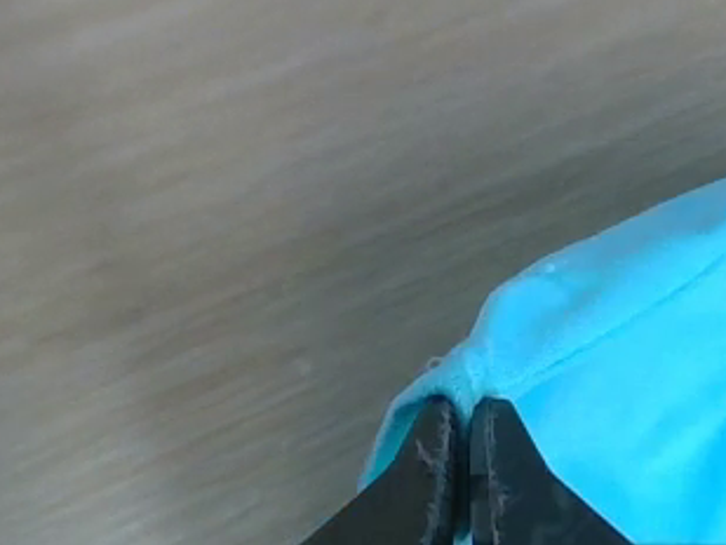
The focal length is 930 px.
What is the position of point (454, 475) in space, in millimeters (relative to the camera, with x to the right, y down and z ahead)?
(11, 24, 110)

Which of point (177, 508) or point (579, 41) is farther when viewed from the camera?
point (579, 41)

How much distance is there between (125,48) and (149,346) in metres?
0.118

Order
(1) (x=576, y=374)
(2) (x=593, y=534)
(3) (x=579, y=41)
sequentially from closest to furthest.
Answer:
(2) (x=593, y=534) → (1) (x=576, y=374) → (3) (x=579, y=41)

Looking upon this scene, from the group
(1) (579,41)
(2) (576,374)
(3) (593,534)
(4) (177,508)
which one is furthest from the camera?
(1) (579,41)

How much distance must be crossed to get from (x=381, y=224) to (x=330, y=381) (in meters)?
0.069

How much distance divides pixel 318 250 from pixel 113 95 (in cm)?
10.0

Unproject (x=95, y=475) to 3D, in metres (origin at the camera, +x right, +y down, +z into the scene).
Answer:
(-0.103, 0.079, 0.372)

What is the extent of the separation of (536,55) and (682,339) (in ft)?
0.478

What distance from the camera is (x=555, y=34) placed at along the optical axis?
0.409 metres

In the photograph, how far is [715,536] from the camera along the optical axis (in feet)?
1.267

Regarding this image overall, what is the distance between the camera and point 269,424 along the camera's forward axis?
38.3 cm

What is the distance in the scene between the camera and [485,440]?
4.66 inches

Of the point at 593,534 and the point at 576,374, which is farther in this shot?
the point at 576,374

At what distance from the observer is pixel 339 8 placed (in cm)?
39.5

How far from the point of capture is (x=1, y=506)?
36.7 cm

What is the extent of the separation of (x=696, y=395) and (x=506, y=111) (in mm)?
147

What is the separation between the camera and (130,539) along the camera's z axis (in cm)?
37.3

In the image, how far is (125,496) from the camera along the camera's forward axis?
0.374 metres

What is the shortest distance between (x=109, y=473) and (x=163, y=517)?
0.090ft

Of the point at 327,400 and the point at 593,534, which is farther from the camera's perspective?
the point at 327,400

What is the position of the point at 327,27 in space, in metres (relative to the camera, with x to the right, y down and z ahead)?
(-0.014, -0.102, 0.393)

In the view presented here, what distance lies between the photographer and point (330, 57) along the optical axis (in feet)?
1.289
